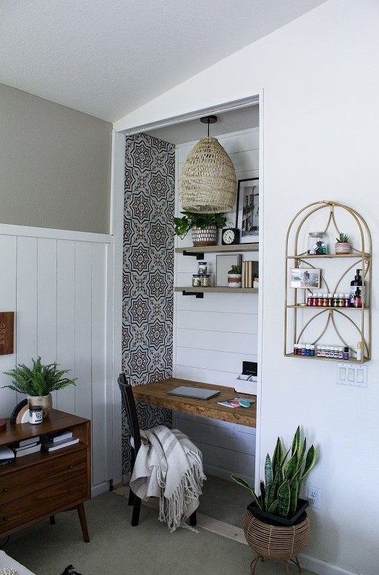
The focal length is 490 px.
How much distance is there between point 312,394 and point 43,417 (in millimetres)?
1480

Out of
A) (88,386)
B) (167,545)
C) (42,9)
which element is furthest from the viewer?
(88,386)

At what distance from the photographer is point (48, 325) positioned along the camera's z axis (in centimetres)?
312

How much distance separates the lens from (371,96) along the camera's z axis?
7.92 feet

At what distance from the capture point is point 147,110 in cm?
338

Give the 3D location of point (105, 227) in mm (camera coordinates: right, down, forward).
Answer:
(-594, -425, 3506)

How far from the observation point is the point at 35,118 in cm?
303

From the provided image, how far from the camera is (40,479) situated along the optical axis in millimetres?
2533

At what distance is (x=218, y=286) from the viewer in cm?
368

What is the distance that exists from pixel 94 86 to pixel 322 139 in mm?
1448

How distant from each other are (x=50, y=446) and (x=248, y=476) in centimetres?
162

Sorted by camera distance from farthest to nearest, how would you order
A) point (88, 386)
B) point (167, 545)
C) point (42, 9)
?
1. point (88, 386)
2. point (167, 545)
3. point (42, 9)

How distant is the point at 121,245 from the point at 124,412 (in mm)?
1221

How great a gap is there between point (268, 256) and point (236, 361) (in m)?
1.18

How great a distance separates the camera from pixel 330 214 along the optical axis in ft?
8.34

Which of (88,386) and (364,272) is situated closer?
(364,272)

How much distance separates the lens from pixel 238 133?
365 centimetres

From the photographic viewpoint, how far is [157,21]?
8.21ft

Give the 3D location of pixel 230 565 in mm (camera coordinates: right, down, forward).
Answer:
(216, 1473, 2604)

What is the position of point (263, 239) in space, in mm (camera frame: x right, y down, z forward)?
(417, -271, 2771)

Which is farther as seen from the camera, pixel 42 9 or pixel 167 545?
pixel 167 545

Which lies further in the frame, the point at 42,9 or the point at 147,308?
the point at 147,308

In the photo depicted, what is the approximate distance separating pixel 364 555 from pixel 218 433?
1.55m
